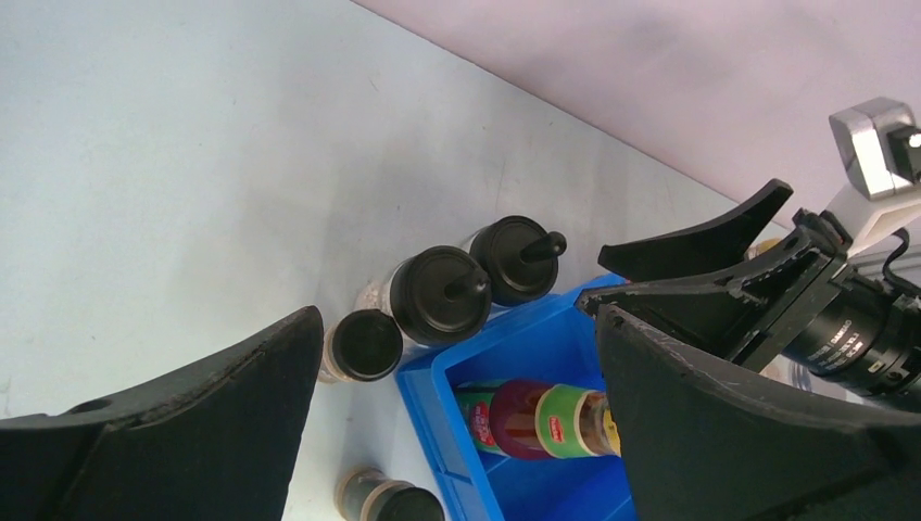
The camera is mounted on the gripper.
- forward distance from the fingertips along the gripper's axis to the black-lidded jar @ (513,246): 13.2cm
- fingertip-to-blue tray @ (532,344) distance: 30.1cm
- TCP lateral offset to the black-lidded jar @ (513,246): right by 3.7cm
